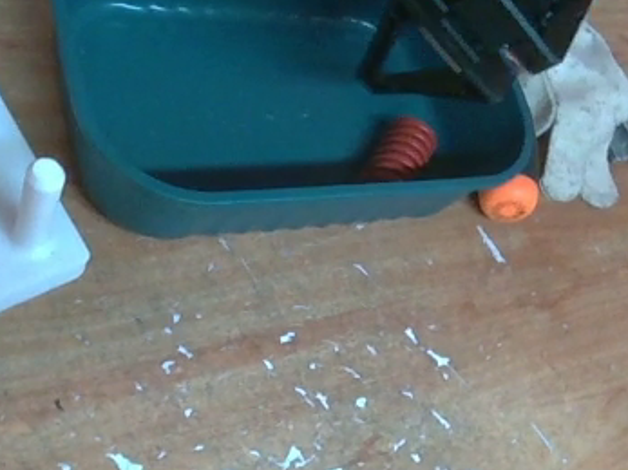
How far away from the viewer does the spot at x=402, y=458 sit? I need it in cm. Just the number. Answer: 34.8
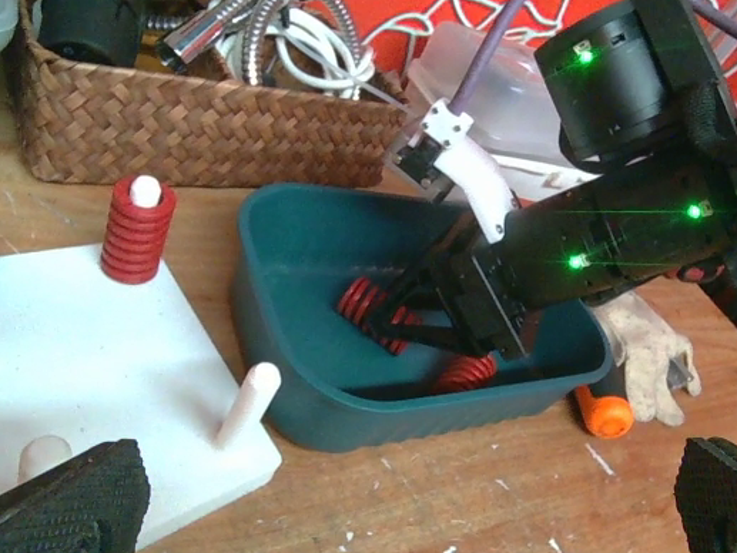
How far away from the viewer does the spot at x=677, y=385 sit? I need it in cm. Just the number. Answer: 48.2
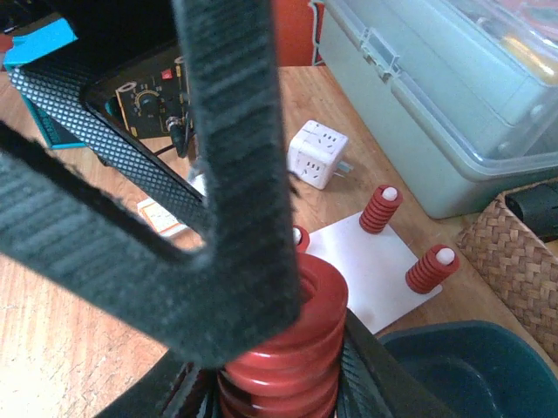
How far away from the viewer does the spot at x=535, y=282 sit? I need it in cm. Just the number. Answer: 32.6
